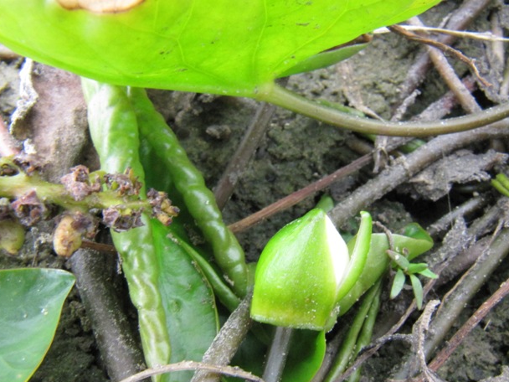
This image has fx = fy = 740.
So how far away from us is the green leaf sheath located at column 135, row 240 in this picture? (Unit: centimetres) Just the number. 20.7
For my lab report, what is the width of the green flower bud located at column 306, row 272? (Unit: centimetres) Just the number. 2.4
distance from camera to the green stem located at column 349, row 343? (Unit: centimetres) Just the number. 23.1
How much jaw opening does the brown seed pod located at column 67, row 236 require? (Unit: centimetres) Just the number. 0.7
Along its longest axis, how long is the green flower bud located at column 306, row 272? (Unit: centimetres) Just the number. 3.9
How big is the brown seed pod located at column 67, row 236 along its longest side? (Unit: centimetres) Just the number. 1.1
